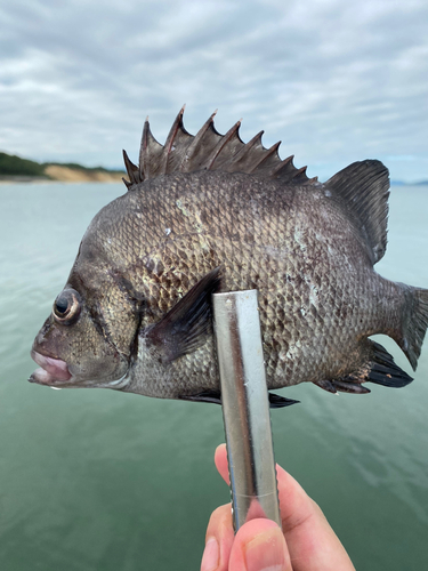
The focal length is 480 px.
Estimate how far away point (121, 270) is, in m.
0.21
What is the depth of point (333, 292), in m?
0.21
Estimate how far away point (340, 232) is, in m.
0.22
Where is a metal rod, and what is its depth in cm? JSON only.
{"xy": [244, 407], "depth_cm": 17.4}
